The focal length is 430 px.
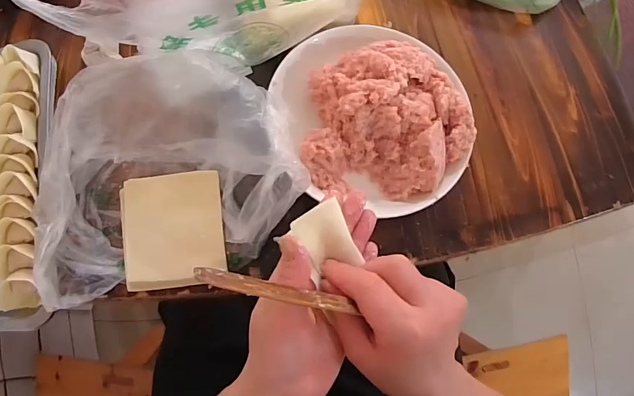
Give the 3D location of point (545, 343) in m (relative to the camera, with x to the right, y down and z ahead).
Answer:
(0.426, 0.291, 0.707)

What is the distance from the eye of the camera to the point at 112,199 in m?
0.381

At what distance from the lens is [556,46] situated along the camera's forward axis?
0.486 metres

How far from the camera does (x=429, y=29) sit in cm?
46.6

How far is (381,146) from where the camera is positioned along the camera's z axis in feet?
1.288

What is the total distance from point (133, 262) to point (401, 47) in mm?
318

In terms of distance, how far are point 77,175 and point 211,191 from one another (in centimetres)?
13.6

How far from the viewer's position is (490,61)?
46.2 centimetres

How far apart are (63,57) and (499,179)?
50.3cm

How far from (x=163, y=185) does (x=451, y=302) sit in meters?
0.264

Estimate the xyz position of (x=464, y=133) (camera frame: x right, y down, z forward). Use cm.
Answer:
(13.5, -5.7, 37.8)

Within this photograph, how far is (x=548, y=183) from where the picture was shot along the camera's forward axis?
1.399ft

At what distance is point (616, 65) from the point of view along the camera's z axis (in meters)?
0.624

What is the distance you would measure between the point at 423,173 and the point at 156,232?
24.2cm

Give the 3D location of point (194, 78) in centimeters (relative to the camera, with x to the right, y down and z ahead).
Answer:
(-10.5, -10.0, 34.8)

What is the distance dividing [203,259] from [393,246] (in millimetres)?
169

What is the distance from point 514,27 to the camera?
0.487 m

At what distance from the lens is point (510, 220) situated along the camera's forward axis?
0.411 metres
